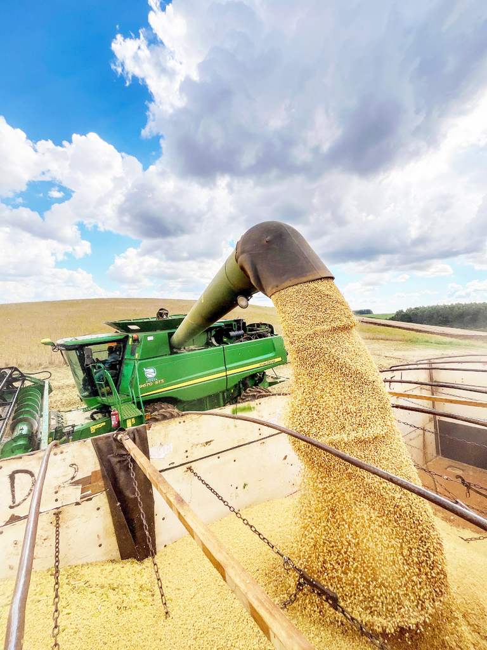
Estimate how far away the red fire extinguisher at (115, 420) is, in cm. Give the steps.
Endpoints: (114, 408), (115, 428)
Real size ≈ 25.7 cm
Size in the image = √((115 - 114)² + (428 - 408)²) = 20 px
Focal length ≈ 280 px
Distance from the camera = focal length · real size / size in the image = 280 · 25.7 / 20 = 359.8 cm
